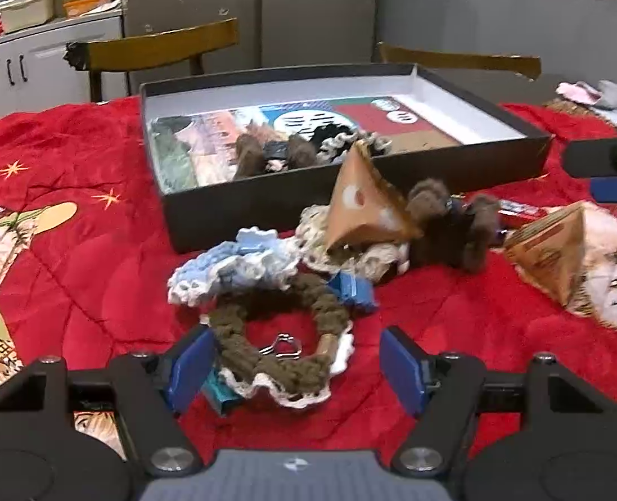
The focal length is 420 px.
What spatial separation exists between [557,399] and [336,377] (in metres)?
0.11

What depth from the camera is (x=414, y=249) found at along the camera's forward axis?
22.5 centimetres

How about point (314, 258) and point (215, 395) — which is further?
point (314, 258)

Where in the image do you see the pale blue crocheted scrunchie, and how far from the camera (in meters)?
(237, 265), 0.177 meters

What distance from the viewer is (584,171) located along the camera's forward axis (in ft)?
0.53

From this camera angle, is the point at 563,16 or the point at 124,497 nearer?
the point at 124,497

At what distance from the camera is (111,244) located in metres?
0.24

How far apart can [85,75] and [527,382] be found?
5.739 ft

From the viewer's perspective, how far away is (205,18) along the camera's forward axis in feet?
3.87

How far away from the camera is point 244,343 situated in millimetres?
165

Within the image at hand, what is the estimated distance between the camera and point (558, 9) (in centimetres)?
83.3

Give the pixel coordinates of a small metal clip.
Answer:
(282, 347)

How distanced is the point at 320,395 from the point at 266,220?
0.375 feet

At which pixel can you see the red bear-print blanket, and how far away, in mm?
(17, 231), 242 mm

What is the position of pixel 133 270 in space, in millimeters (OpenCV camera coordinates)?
(-97, 11, 219)

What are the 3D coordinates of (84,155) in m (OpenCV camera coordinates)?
(-0.196, -0.082, 0.325)

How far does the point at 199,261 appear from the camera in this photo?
197mm

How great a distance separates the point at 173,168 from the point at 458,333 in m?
0.22

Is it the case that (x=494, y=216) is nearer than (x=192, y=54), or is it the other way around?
(x=494, y=216)

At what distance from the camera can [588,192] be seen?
1.019 ft
